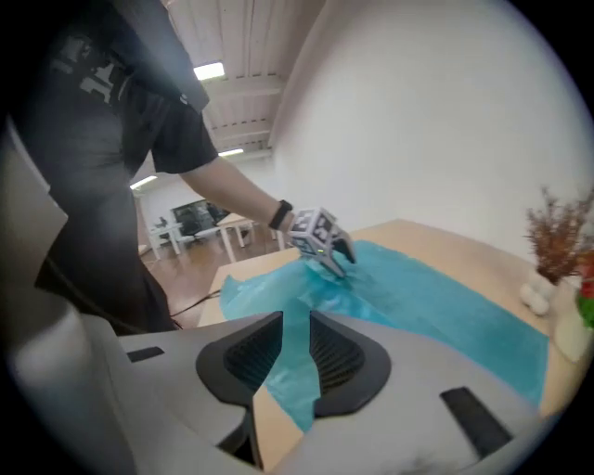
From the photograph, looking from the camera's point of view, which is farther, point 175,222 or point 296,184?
point 175,222

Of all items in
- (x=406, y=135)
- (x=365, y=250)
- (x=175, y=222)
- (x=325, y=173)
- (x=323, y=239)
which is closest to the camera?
(x=323, y=239)

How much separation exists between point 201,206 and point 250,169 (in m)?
2.020

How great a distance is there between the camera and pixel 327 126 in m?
1.214

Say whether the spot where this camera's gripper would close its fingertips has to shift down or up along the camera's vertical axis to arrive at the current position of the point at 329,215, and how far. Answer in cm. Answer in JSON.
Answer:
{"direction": "up", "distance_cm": 10.2}

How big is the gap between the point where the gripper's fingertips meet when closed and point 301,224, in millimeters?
191

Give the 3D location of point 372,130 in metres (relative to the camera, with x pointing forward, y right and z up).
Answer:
(0.765, 0.528, 0.771)

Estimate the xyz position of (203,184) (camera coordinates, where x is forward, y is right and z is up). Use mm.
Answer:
(237, -187, 111)

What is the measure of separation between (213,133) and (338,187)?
3.530 m

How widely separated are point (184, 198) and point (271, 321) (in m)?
5.626

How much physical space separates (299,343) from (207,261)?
9.643 ft

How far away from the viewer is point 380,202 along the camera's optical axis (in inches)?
36.31

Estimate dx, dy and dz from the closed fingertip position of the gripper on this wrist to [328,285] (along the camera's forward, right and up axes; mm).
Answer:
(227, 83, -60)

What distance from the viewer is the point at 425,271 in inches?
12.04

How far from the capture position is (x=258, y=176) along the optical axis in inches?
173.32

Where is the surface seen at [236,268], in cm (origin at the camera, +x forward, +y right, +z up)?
(49.9, -23.2, -10.9)

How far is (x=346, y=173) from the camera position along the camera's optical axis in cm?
119.1

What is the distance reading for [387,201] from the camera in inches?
33.53

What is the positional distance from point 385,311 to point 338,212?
1.371 metres

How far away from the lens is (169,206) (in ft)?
12.514

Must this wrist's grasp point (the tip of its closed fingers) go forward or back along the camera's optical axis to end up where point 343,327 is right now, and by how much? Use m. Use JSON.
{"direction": "back", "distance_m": 0.036}

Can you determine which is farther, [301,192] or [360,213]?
[301,192]

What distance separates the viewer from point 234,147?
3.807 meters

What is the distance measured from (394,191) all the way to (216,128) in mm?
4087

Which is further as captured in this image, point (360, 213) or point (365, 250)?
point (360, 213)

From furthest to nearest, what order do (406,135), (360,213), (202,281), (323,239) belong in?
(202,281) → (360,213) → (406,135) → (323,239)

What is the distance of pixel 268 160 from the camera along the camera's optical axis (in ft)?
14.135
